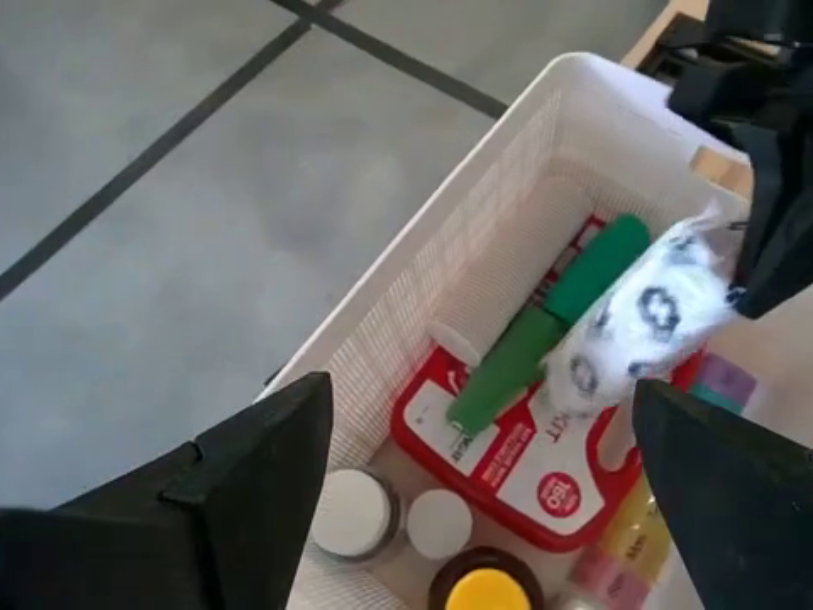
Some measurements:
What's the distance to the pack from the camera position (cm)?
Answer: 28.3 cm
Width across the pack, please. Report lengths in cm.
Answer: 5.5 cm
